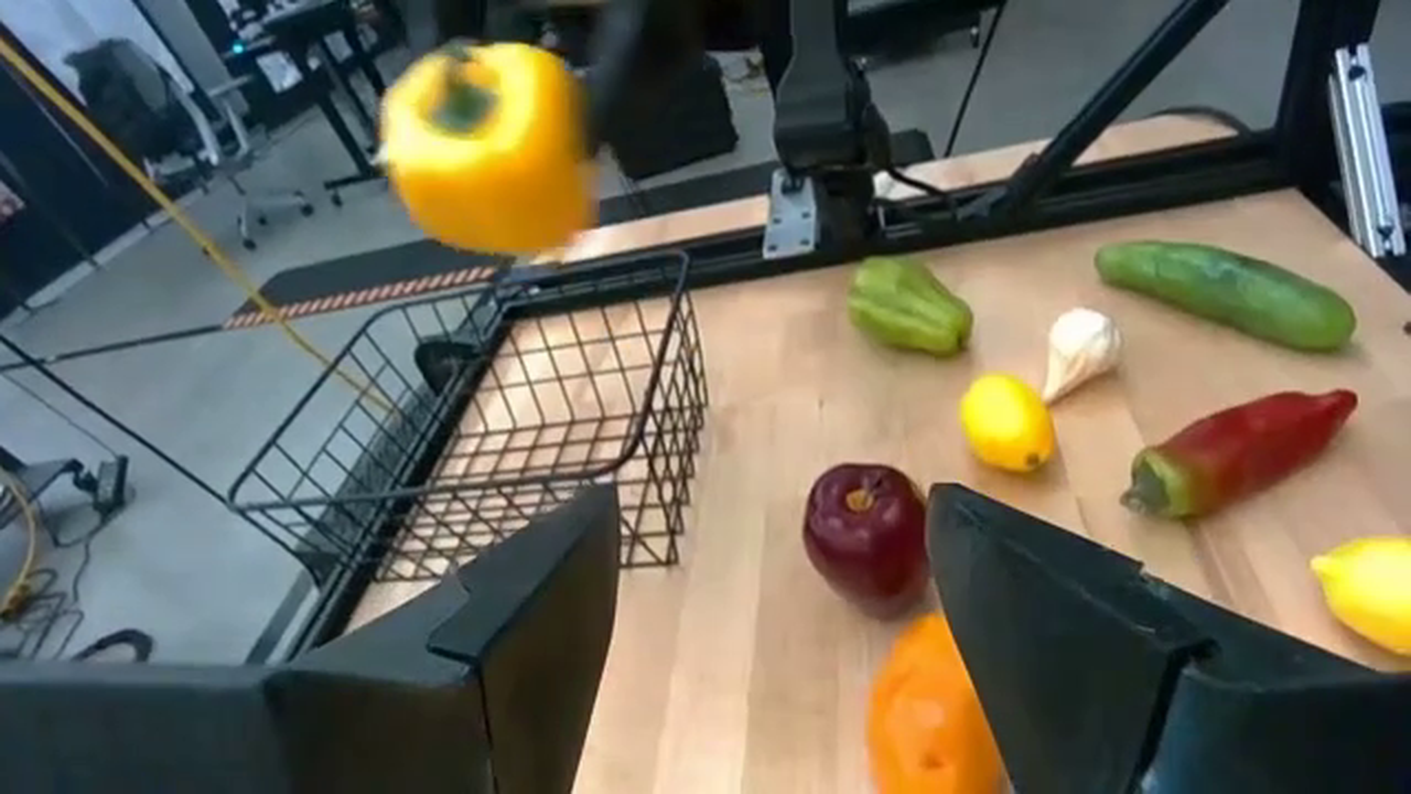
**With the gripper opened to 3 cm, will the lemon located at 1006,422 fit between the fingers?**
no

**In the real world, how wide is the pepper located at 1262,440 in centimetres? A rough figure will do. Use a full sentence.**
The estimated width of the pepper located at 1262,440 is 5 cm.

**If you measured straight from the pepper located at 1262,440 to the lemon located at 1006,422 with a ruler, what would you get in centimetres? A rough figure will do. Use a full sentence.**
The direct distance between the pepper located at 1262,440 and the lemon located at 1006,422 works out to 13 cm.

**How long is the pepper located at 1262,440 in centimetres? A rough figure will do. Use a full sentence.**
From one end to the other, the pepper located at 1262,440 is roughly 13 cm.

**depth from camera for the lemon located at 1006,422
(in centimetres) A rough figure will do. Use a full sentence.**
The distance between the lens and the lemon located at 1006,422 is 42 cm.

